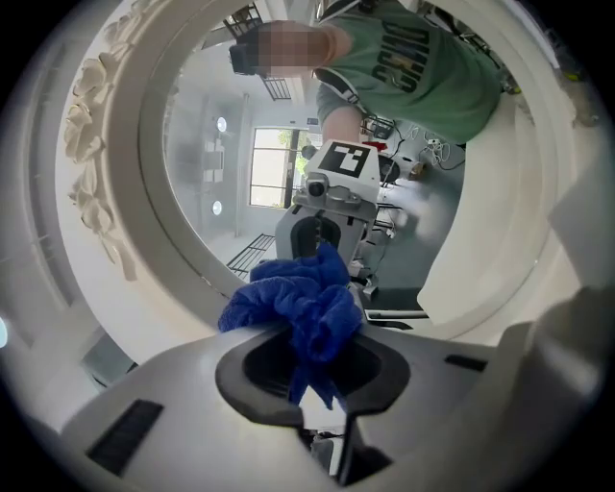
camera-to-spot at pixel <356, 337> distance (centimeters):
7.3
the spot at pixel <275, 323> depth (from camera) (centimeters):
8.7
distance the spot at pixel <275, 323> to the bunched blue cloth seen at <303, 298> (centimeters):
2.5
direct distance the spot at pixel <360, 233>–the spot at pixel <308, 342> (centimeters):
10.6
sensor-to-spot at pixel <312, 322> distance (centimeters):
8.5
the spot at pixel <360, 233> compared to the spot at pixel <340, 318>, nearer:
spot at pixel <340, 318>
estimated 3D distance, the spot at pixel <294, 228> to the spot at pixel <312, 322> (centimeters):
8.8
the bunched blue cloth seen at <303, 298> camera distance (centimeters):
9.2
